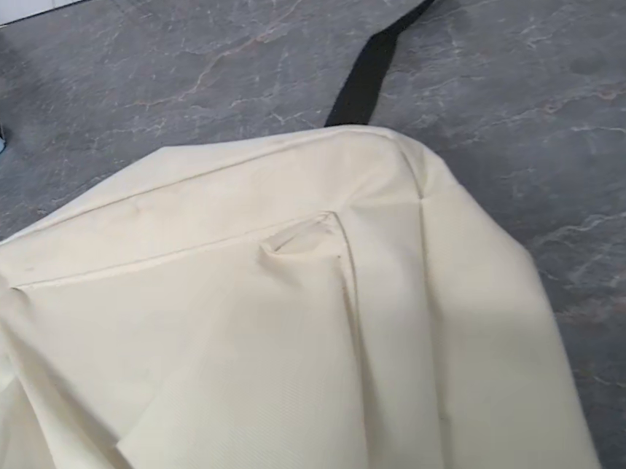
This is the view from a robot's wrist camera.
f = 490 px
Q1. Which is nearer in depth, the surface at (6, 188) or the surface at (590, 12)?
A1. surface at (590, 12)

Q2. How far back from the lens is the surface at (361, 432)? [metres] Digits only.
A2. 0.187

Q3. The surface at (590, 12) is how far from the surface at (361, 432)? [metres] Digits only.
A3. 0.268

Q4. Report the depth value at the surface at (602, 285). [metres] Digits only.
A4. 0.256

Q5. Which sits in front relative to the camera, the surface at (611, 20) or the surface at (307, 364)?
A5. surface at (307, 364)

Q6. Checking: how far is the surface at (339, 468) from my camera right now? [metres] Digits only.
A6. 0.180

Q7. In the actual world, the surface at (611, 20) is how far from the surface at (6, 188)? [metres] Digits only.
A7. 0.479

